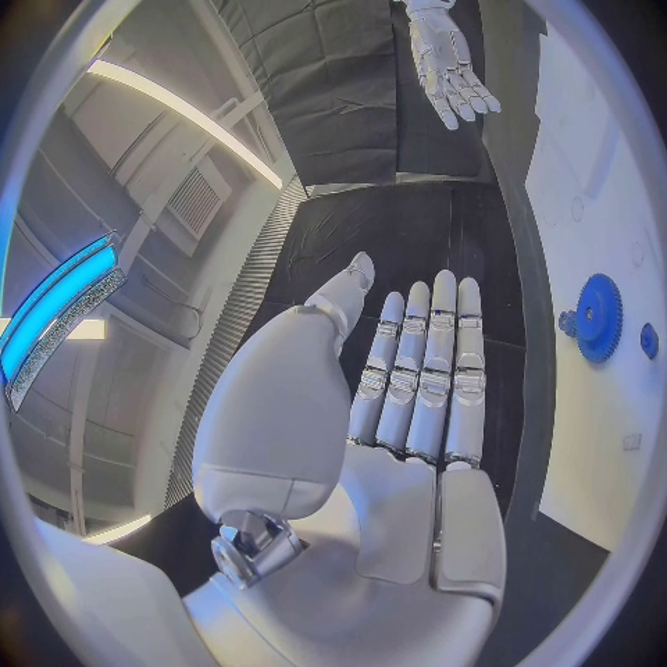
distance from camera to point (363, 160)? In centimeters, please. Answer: Its depth is about 101.0 cm.
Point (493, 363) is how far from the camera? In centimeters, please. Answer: Maybe 56.7 cm.
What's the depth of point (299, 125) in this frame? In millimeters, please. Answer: Estimated at 917 mm.
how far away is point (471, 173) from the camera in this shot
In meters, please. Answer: I'd say 0.815 m.
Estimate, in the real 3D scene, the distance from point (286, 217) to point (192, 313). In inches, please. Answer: That's roughly 41.3 in.
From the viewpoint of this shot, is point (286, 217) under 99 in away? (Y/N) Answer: Y
